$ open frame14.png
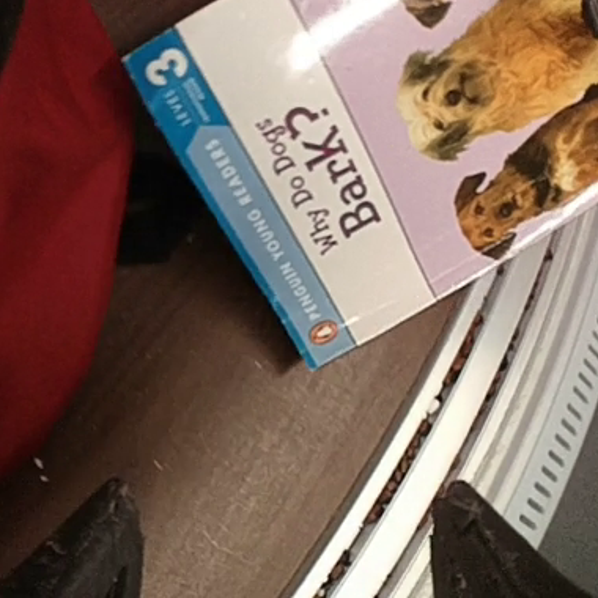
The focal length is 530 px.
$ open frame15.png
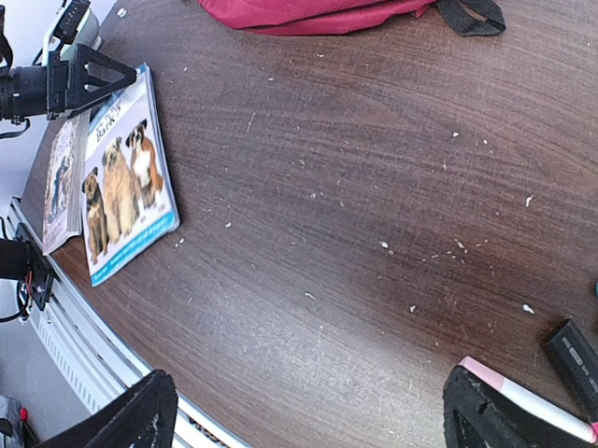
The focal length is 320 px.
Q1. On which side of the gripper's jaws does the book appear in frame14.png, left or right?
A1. Right

